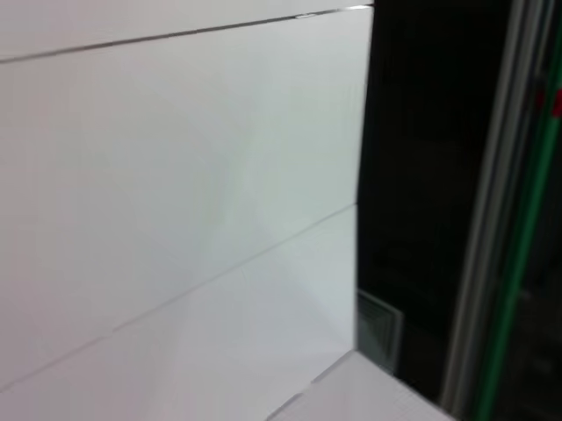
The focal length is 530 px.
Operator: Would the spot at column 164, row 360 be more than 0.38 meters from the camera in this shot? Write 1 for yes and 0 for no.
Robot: 1
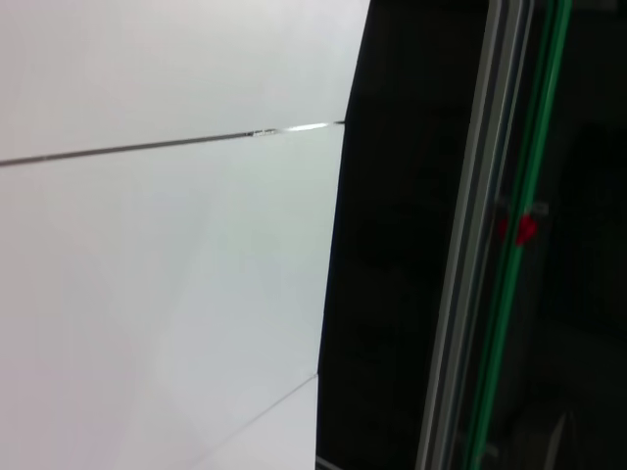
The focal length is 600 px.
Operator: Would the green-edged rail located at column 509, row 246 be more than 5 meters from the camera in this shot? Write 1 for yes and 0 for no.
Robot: 0
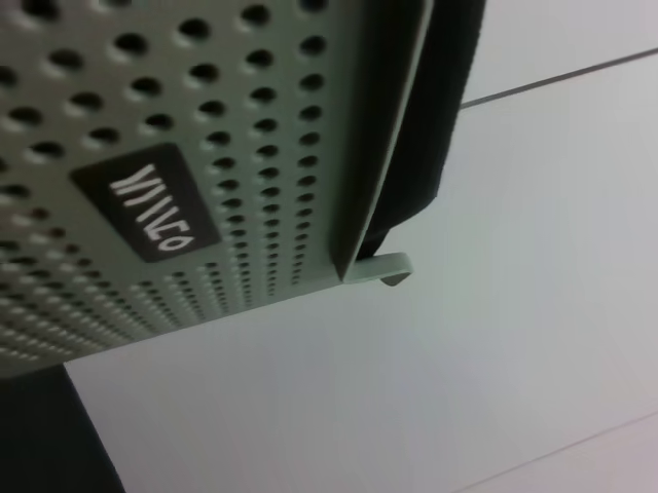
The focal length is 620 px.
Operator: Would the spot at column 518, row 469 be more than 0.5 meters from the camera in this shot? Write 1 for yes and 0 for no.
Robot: 1
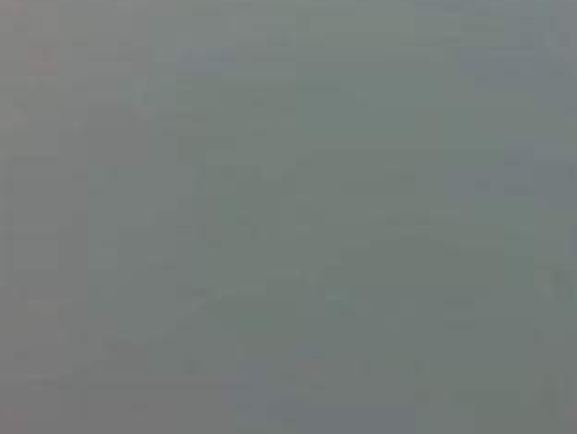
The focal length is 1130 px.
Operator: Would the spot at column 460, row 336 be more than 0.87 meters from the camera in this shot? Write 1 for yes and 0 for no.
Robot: 0
